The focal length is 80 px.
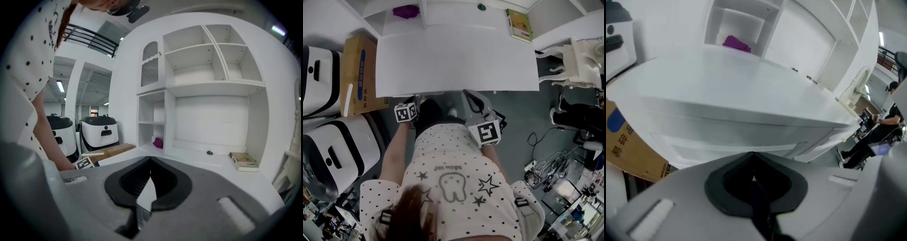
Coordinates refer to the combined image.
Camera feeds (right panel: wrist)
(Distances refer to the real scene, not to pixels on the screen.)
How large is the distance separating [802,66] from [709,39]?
0.718 meters

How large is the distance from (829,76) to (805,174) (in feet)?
3.050

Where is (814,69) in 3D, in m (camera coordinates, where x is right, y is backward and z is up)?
(0.560, -0.627, 0.471)

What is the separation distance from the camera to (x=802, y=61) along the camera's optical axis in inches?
22.04

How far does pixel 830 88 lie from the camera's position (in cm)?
57.9

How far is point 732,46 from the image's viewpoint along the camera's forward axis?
1.107 feet

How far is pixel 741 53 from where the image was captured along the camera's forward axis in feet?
0.946

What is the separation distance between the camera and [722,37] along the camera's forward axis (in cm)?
34.9

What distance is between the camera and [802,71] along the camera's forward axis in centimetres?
62.9

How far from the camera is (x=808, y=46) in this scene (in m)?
0.459

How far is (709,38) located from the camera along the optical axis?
0.247 meters

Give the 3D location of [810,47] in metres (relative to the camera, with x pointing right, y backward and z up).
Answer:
(0.449, -0.466, 0.585)

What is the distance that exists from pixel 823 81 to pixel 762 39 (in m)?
0.699

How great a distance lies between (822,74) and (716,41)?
0.940m
